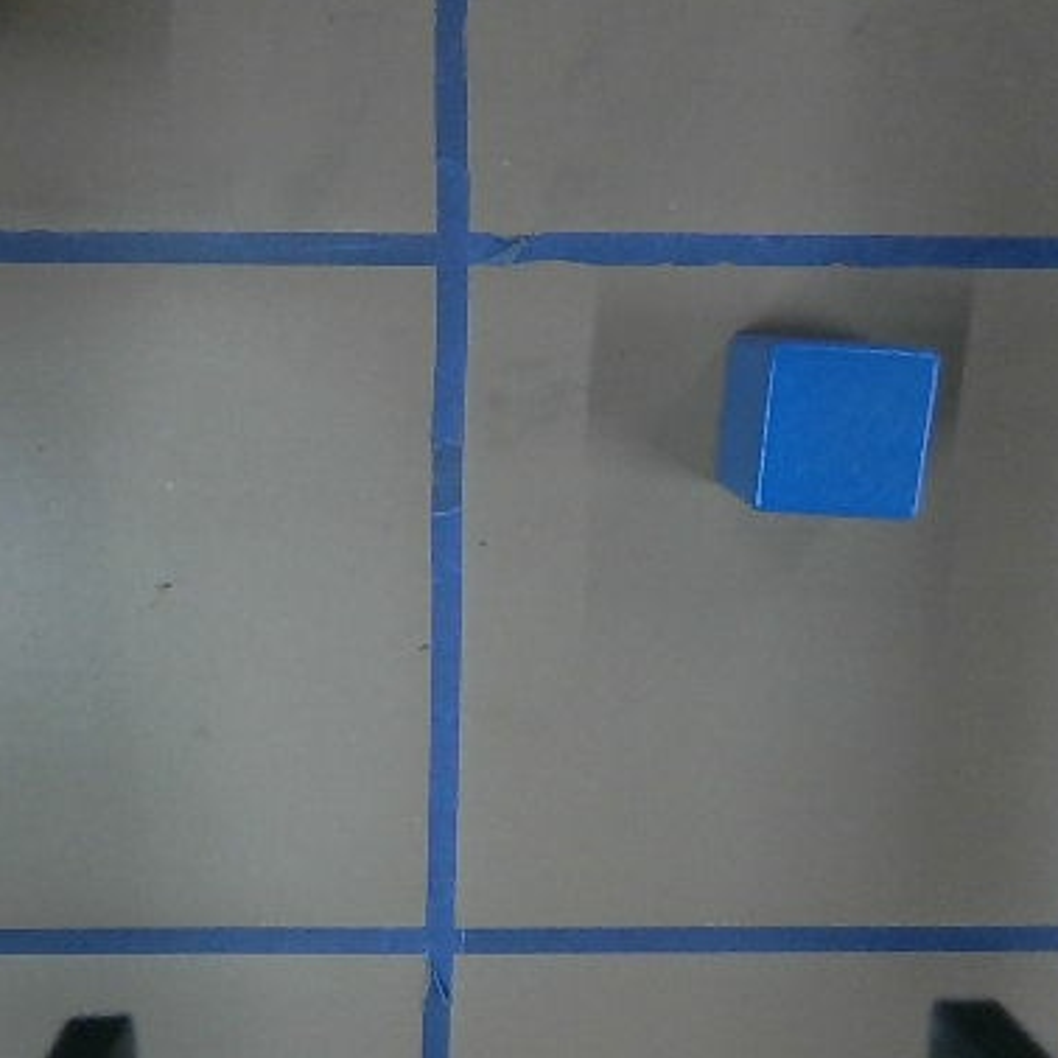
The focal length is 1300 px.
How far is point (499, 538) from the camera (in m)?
0.433
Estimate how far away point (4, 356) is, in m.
0.417
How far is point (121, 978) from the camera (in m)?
0.466
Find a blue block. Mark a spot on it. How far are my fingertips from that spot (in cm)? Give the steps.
Where the fingertips would meet: at (524, 1037), depth ≈ 16.0 cm
Blue block: at (824, 415), depth ≈ 37.6 cm
Forward = object depth - fingertip depth = 37.6 - 16.0 = 21.6 cm
Right of the fingertips ≈ 10.3 cm
Down from the fingertips ≈ -10.2 cm
Straight-line distance = √(forward² + right² + down²) = √(21.6² + 10.3² + (-10.2)²) = 26.0 cm
